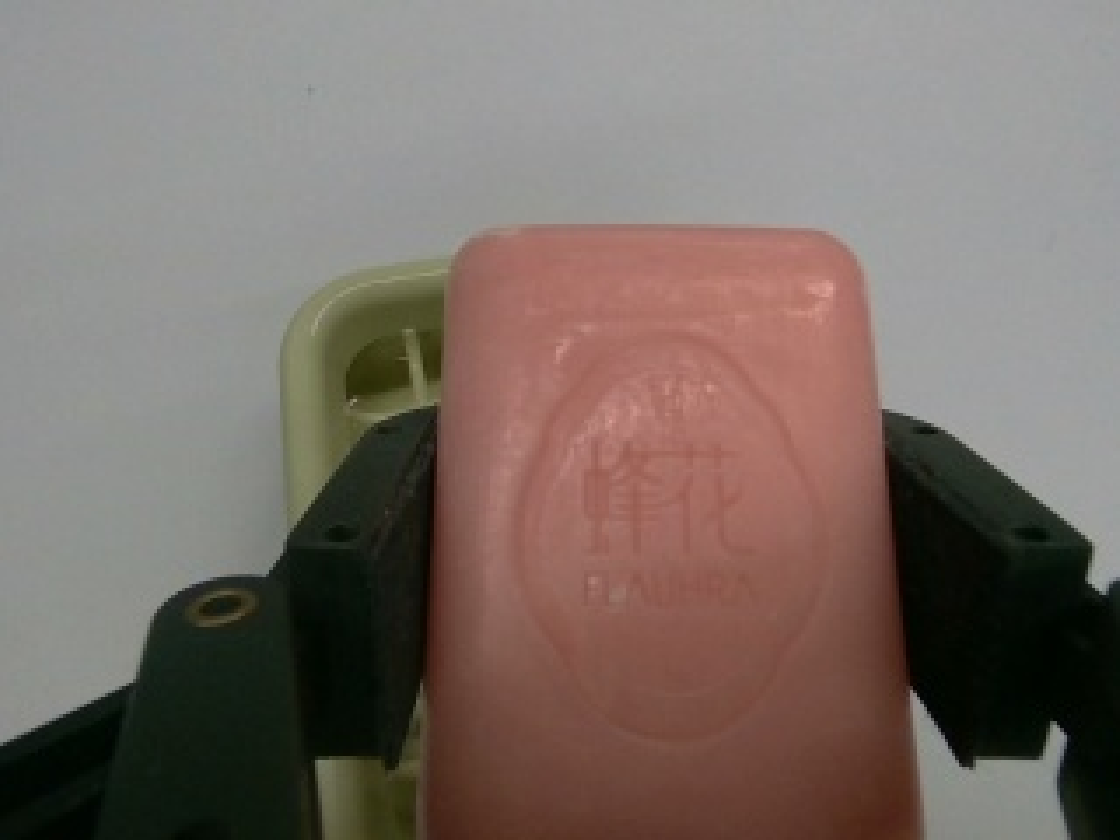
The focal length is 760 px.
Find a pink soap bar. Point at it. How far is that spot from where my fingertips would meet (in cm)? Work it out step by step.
Where the fingertips would meet: at (636, 463), depth ~ 11.2 cm
Pink soap bar: at (666, 670), depth ~ 7.4 cm
Ahead = object depth - fingertip depth = 7.4 - 11.2 = -3.8 cm
Right of the fingertips ~ -0.1 cm
Down from the fingertips ~ 1.8 cm
Total distance = sqrt(ahead**2 + right**2 + down**2) = sqrt((-3.8)**2 + (-0.1)**2 + 1.8**2) = 4.2 cm
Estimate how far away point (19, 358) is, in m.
0.18
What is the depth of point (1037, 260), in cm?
20.2
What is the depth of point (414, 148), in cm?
21.1
